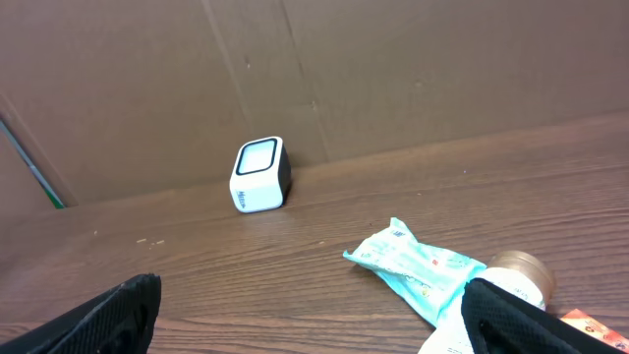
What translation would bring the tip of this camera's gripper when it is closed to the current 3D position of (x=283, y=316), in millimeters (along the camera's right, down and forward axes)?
(-29, 111, 236)

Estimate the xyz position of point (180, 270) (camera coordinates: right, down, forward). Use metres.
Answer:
(-0.189, 0.138, 0.459)

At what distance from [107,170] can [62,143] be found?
0.458ft

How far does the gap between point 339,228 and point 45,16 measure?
0.756 meters

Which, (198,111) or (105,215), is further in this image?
(105,215)

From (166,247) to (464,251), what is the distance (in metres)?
0.449

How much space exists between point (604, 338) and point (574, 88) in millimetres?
447

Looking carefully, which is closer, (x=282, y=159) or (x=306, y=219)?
(x=306, y=219)

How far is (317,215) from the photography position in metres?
0.483

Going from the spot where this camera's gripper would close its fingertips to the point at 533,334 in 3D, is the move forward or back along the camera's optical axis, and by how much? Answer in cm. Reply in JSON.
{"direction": "back", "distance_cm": 3.0}

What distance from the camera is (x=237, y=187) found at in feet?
1.757

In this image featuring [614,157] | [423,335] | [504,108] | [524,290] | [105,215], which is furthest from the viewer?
[105,215]

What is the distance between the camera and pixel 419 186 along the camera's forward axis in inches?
18.75

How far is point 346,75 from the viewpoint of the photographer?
57.2cm

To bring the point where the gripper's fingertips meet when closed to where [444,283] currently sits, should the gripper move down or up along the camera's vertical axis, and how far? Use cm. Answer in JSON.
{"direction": "down", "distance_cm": 5.9}

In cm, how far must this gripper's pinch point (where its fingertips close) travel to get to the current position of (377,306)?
24.2

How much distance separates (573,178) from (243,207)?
473 millimetres

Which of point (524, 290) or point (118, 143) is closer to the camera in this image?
point (524, 290)

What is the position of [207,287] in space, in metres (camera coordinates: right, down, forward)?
(-0.133, 0.143, 0.407)

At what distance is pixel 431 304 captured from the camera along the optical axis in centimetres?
26.8

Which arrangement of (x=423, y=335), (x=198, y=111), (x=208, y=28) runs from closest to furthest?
(x=423, y=335) → (x=208, y=28) → (x=198, y=111)

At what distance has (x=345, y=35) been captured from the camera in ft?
1.777

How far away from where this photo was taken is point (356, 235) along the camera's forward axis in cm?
41.5

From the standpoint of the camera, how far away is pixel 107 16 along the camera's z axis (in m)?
0.627

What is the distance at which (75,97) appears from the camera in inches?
29.64

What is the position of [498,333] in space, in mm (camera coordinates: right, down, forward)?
(46, 39, 77)

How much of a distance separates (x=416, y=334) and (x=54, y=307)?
0.512 meters
